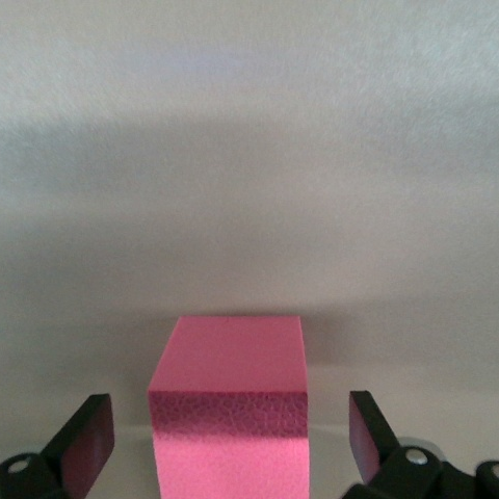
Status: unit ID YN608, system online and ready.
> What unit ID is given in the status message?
YN608
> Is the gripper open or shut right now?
Open
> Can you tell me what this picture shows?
A pink block sits on a plain, silvery-grey surface, with the two black jaws of a gripper on either side of it.
> What distance is the red block located at <228, 401> from the camera at, in cm?
Somewhere near 13.9 cm.
